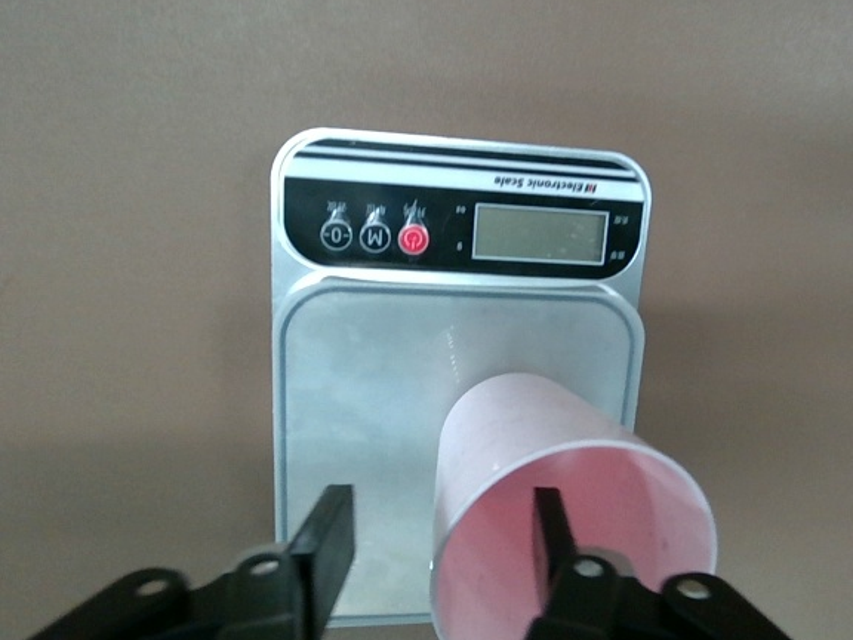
Tell me whether the pink cup at (519,434) sits left of the fingers.

No

